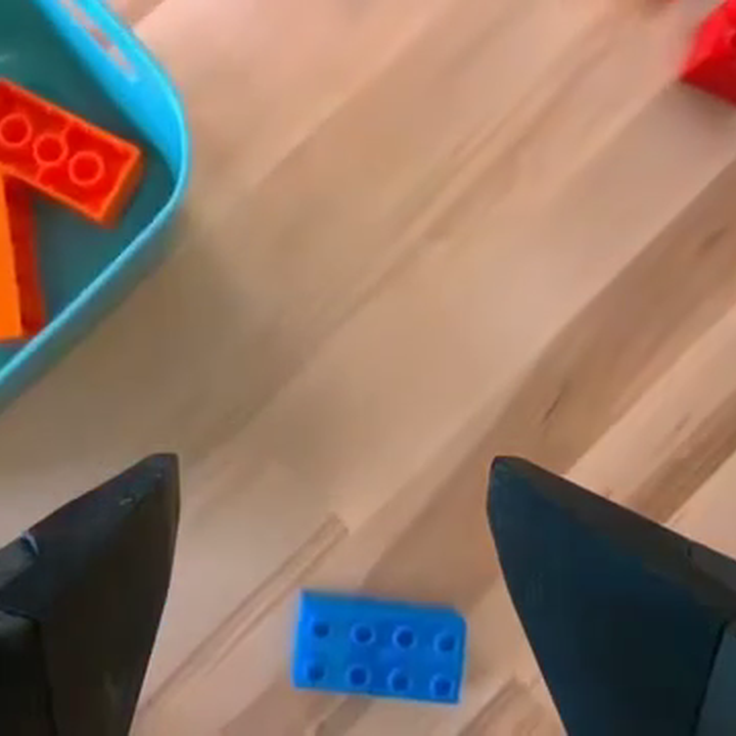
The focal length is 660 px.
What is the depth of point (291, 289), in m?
0.29
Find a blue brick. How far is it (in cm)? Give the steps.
Location: (379, 647)
Endpoints: (295, 638), (463, 658)
Span in the image = √((463 - 295)² + (658 - 638)²) = 169 px
Actual span ≈ 6.8 cm
Depth = focal length · actual span / span in the image = 660 · 6.8 / 169 = 26.6 cm
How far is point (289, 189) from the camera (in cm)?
28.8
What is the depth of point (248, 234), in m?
0.29
